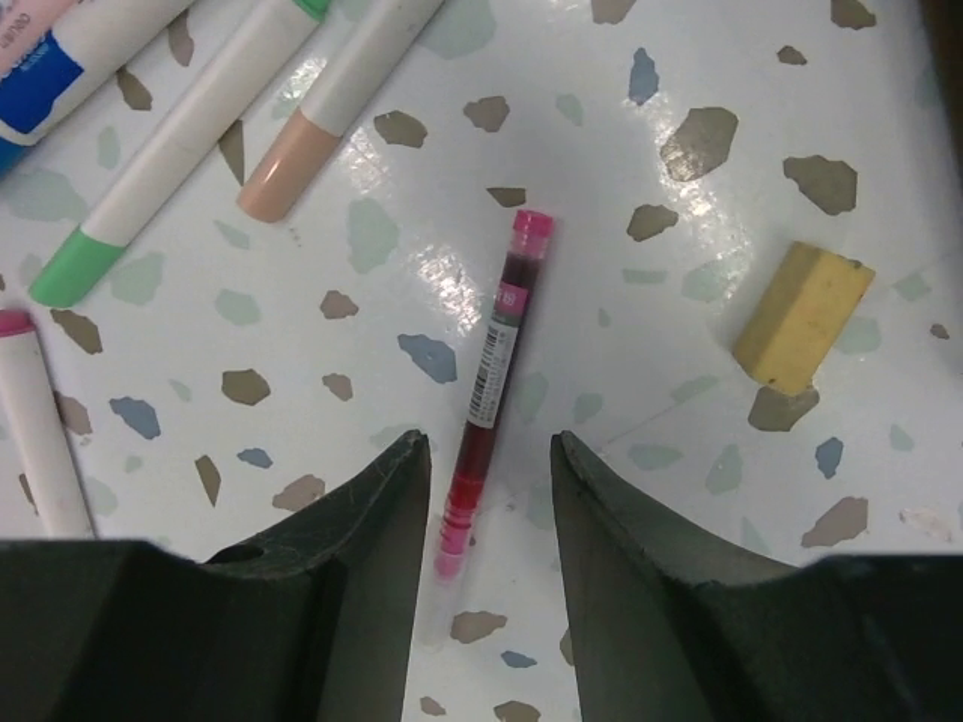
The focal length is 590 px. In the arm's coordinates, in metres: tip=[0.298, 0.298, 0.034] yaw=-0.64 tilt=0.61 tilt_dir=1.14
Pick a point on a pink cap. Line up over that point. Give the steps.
Pink cap: at (15, 322)
Where the gripper would land: (497, 416)
Error right in the picture ~ -0.153 m
Error up in the picture ~ 0.022 m
Picture right, in the arm's axes = (cos(yaw), sin(yaw)) = (cos(-0.64), sin(-0.64)) = (0.802, -0.597)
Picture up, in the arm's axes = (-sin(yaw), cos(yaw)) = (0.597, 0.802)
Move = error right * picture right + error up * picture up = -0.153 * (0.802, -0.597) + 0.022 * (0.597, 0.802) = (-0.110, 0.109) m
Target = tip + move = (0.298, 0.298) + (-0.110, 0.109) = (0.188, 0.407) m
Distance to move = sqrt((-0.110)**2 + 0.109**2) = 0.155 m
Already lined up (within 0.02 m)? 0.155 >= 0.02, so no
